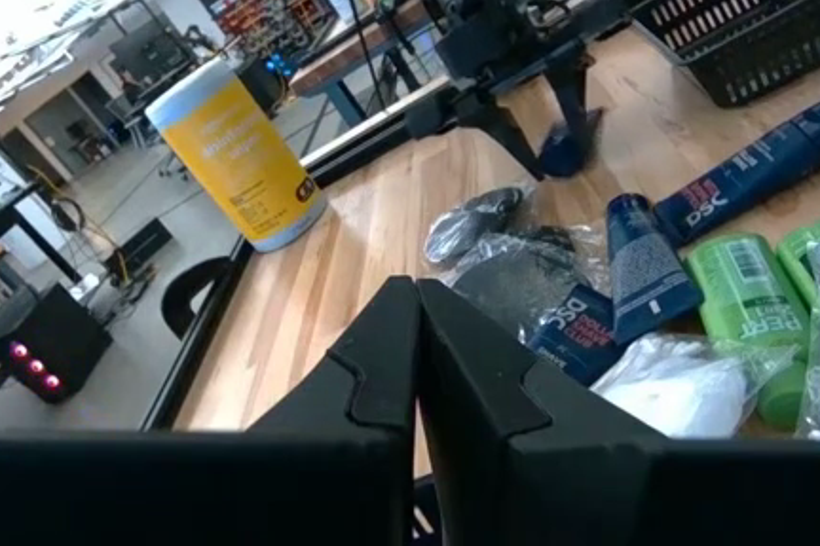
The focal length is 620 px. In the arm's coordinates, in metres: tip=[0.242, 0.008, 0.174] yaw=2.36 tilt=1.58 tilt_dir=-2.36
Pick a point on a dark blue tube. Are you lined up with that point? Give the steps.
Dark blue tube: pixel (811, 139)
Going straight down, the gripper lands: below the image
Gap right in the image ≈ 0.180 m
Gap up in the image ≈ 0.220 m
Image right, in the arm's axes = (cos(yaw), sin(yaw)) = (cos(2.36), sin(2.36)) = (-0.710, 0.704)
Image up, in the arm's axes = (-sin(yaw), cos(yaw)) = (-0.704, -0.710)
Move = gap right × image right + gap up × image up = 0.180 × (-0.710, 0.704) + 0.220 × (-0.704, -0.710) = (-0.283, -0.029) m
Goal = tip + move = (0.242, 0.008) + (-0.283, -0.029) = (-0.041, -0.021) m
Length of the move = √((-0.283)² + (-0.029)²) = 0.284 m
Lined up (within 0.02 m)? 0.284 ≥ 0.02, so no
